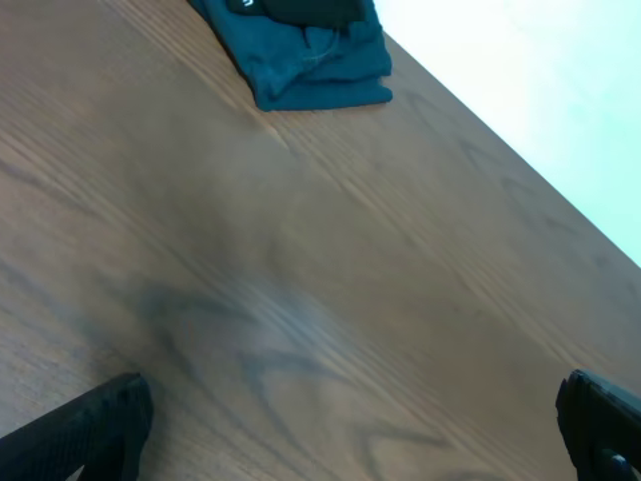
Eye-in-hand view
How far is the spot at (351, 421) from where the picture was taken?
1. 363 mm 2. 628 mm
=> 1. 363 mm
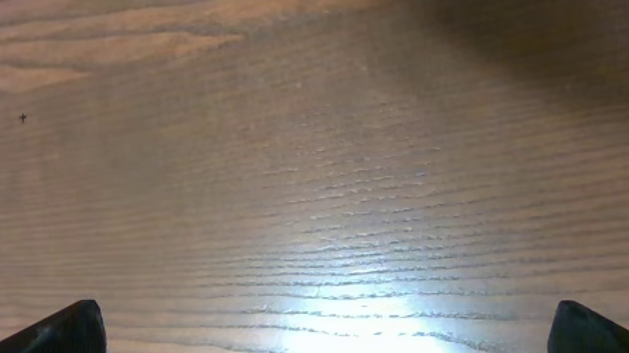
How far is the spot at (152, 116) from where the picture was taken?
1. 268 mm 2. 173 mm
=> 1. 268 mm
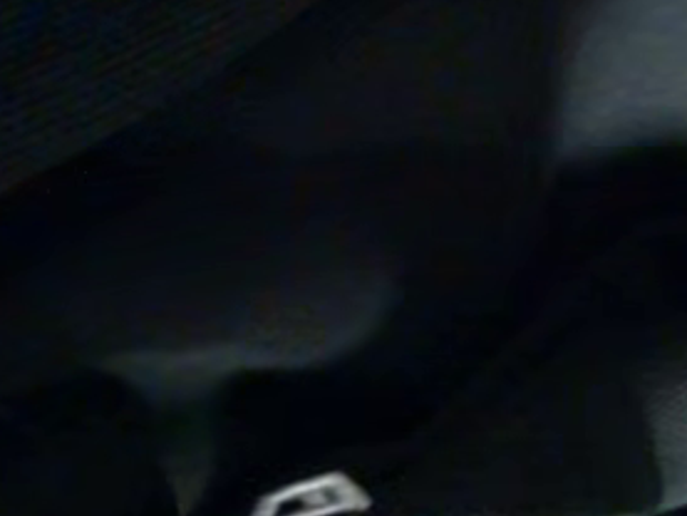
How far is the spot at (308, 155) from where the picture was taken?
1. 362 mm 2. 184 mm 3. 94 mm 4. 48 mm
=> 3. 94 mm
